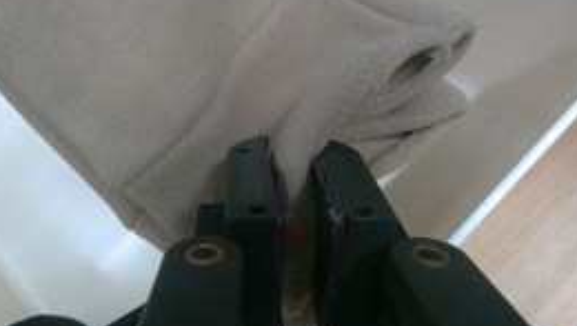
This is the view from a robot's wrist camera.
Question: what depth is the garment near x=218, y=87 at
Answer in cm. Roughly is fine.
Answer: 12 cm.

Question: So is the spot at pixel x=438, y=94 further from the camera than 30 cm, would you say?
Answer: No.

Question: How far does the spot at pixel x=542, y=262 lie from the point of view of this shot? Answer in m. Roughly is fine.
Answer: 0.20 m.

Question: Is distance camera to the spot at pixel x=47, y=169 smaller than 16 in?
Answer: Yes.

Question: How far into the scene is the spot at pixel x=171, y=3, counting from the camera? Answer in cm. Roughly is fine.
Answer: 12 cm.

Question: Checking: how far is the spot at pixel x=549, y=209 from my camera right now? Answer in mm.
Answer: 206 mm.

